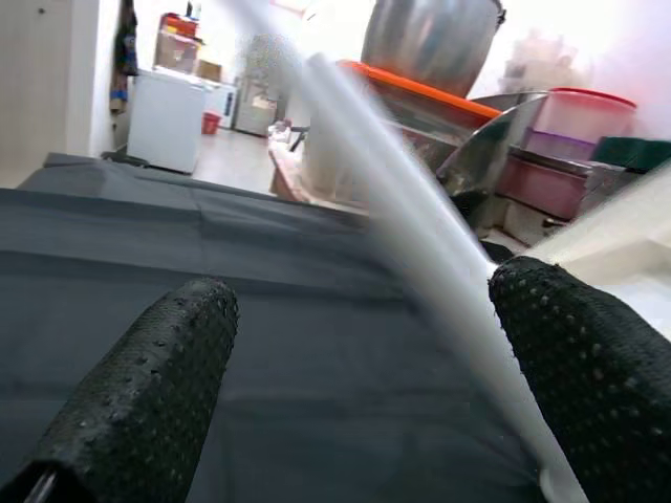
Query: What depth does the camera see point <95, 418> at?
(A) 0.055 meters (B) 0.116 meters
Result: (A) 0.055 meters
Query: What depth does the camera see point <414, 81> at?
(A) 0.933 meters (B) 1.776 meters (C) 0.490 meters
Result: (A) 0.933 meters
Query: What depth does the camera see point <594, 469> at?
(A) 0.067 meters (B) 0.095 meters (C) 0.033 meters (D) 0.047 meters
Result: (A) 0.067 meters
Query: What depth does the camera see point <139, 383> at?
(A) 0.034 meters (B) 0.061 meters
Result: (B) 0.061 meters
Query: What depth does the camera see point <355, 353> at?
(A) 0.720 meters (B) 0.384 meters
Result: (B) 0.384 meters
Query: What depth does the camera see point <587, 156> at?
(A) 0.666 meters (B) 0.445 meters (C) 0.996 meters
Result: (C) 0.996 meters
